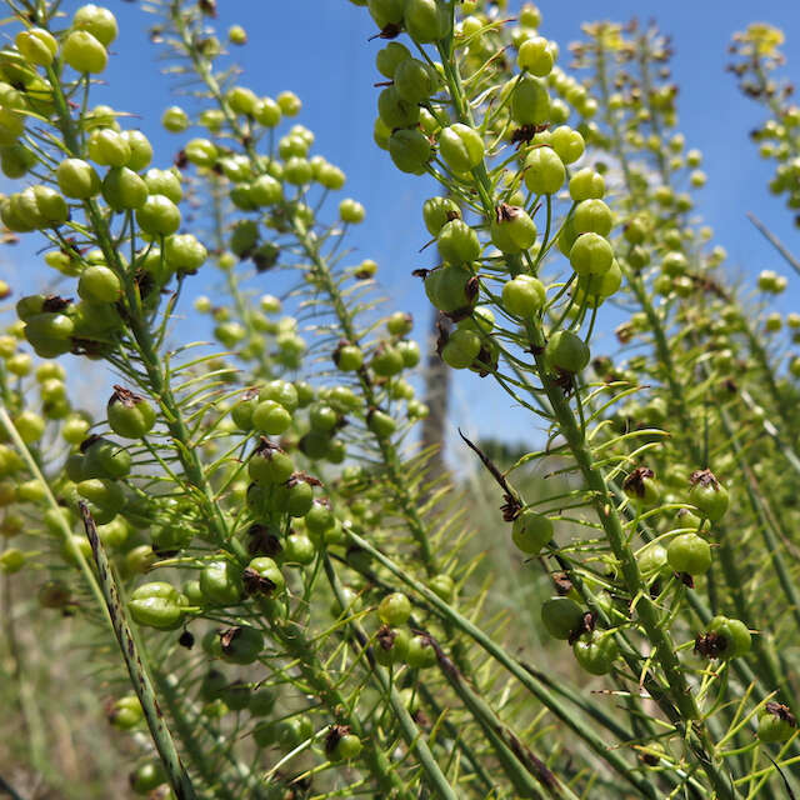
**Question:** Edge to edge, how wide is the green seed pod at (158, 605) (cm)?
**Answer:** 0.9cm

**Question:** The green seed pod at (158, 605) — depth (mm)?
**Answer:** 205mm

